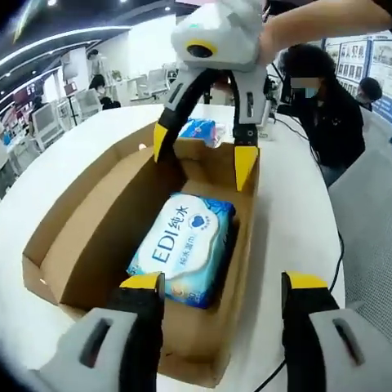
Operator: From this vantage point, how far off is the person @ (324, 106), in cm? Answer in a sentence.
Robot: Looking through the camera, the person @ (324, 106) is about 58.2 cm away.
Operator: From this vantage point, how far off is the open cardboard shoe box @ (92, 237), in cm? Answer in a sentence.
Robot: Looking through the camera, the open cardboard shoe box @ (92, 237) is about 15.2 cm away.
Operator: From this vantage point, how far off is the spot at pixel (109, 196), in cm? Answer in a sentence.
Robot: Looking through the camera, the spot at pixel (109, 196) is about 20.4 cm away.
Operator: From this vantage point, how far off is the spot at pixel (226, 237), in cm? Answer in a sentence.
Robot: Looking through the camera, the spot at pixel (226, 237) is about 20.3 cm away.
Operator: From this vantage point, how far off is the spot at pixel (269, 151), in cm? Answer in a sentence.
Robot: Looking through the camera, the spot at pixel (269, 151) is about 40.2 cm away.
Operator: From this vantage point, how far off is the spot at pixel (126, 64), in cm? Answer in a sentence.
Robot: Looking through the camera, the spot at pixel (126, 64) is about 346.4 cm away.
